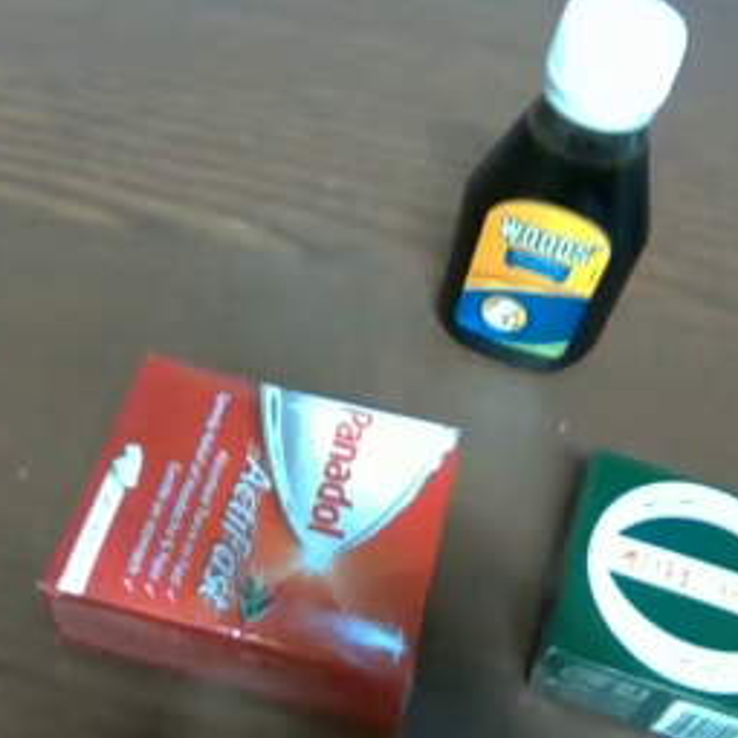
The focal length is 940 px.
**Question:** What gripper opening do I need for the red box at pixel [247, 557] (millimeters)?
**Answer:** 84 mm.

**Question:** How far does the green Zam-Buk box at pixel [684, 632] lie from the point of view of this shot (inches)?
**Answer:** 8.8 in.

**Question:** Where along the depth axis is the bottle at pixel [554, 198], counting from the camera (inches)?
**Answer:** 9.7 in.

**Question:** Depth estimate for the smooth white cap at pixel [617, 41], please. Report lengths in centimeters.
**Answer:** 21.9 cm.

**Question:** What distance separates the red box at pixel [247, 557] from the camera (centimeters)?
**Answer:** 21.8 cm.

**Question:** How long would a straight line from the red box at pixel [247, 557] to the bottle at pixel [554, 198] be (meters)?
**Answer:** 0.122 m.

